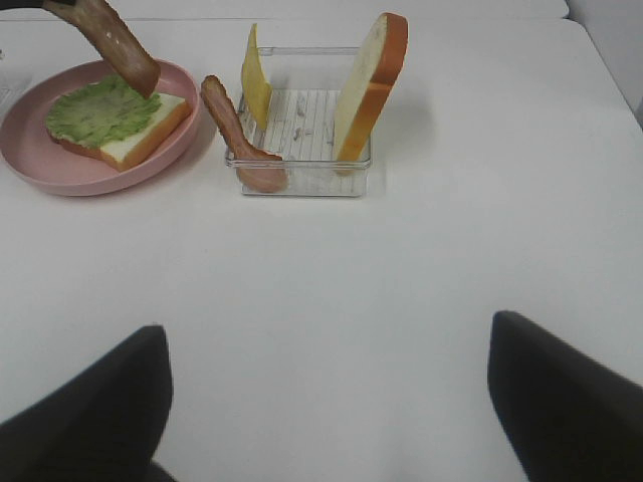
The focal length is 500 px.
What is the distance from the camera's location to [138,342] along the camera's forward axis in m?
0.104

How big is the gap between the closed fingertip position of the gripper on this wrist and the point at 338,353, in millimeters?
264

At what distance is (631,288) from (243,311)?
1.014 ft

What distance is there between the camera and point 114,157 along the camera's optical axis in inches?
19.36

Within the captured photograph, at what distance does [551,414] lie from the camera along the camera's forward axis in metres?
0.093

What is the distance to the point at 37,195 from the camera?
494mm

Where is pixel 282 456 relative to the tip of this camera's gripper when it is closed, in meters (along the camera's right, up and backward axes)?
(-0.025, -0.122, -0.211)

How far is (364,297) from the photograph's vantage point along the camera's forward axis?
40.6cm

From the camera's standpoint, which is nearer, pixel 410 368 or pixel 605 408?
pixel 605 408

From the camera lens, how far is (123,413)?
9.4 centimetres

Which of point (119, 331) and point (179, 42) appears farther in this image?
point (179, 42)

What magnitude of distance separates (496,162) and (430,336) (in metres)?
0.210

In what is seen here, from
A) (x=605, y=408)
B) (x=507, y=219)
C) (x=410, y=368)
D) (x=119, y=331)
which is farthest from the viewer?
(x=507, y=219)

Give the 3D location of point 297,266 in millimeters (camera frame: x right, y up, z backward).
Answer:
(-20, -37, -429)

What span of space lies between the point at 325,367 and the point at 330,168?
0.567 feet

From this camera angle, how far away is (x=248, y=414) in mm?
350

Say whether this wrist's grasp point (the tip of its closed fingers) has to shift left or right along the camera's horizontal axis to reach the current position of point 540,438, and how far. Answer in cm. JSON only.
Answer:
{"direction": "right", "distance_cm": 4.2}

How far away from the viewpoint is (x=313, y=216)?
464 mm

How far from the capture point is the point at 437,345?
1.235ft

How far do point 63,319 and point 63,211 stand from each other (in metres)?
0.122

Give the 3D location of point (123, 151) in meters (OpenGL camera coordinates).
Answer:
(-0.194, 0.070, -0.495)

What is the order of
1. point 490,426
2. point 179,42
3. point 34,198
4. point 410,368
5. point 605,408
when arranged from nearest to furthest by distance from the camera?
point 605,408 < point 490,426 < point 410,368 < point 34,198 < point 179,42

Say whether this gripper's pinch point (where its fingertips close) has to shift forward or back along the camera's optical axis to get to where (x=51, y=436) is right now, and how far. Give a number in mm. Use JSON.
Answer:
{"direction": "back", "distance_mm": 47}

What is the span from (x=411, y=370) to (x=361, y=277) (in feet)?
0.285

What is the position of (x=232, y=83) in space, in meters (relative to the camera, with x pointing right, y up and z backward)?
(-0.106, 0.166, -0.601)

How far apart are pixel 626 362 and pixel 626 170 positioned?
0.683 ft

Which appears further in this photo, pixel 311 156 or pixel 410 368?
pixel 311 156
